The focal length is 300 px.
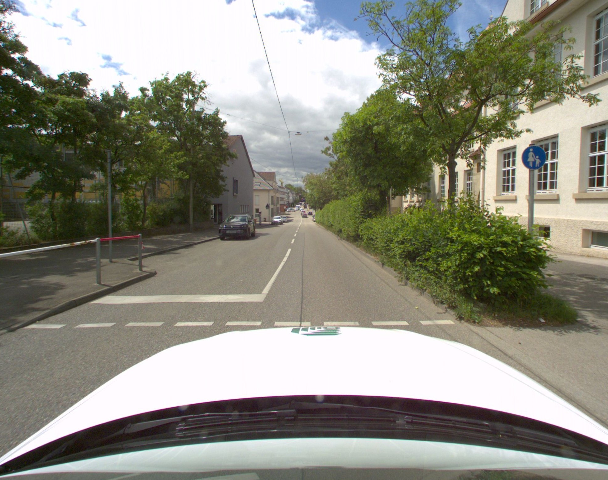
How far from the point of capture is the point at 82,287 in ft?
20.0

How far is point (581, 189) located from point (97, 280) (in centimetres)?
1555

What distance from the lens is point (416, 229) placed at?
6.31 m

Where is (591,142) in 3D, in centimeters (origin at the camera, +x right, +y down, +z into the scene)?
(1051, -353, 1043)

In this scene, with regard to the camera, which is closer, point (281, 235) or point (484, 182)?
point (484, 182)

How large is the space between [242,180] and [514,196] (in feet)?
124

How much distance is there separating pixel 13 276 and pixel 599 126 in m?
17.9

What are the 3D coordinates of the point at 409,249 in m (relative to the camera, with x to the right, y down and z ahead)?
(2.40, 0.19, 6.83)

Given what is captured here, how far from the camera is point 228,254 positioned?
38.4 feet

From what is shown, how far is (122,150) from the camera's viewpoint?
17.1 metres

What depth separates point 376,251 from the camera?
10.7 metres

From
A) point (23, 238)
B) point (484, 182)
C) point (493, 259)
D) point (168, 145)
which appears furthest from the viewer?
point (168, 145)

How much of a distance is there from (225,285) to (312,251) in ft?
19.9

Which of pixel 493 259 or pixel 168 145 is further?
pixel 168 145

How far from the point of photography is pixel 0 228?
1090 centimetres

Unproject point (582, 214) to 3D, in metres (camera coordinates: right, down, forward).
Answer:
(10.27, -0.94, 10.76)

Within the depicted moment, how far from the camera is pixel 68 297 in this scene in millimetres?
5397

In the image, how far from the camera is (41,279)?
6.70 m

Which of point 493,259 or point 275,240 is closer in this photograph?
point 493,259

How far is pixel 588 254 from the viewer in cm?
1047

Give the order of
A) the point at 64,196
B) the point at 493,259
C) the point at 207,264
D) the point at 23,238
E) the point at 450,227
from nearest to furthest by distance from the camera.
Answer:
1. the point at 493,259
2. the point at 450,227
3. the point at 207,264
4. the point at 23,238
5. the point at 64,196

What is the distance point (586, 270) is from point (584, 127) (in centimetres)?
624

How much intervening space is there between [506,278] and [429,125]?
10.6 feet
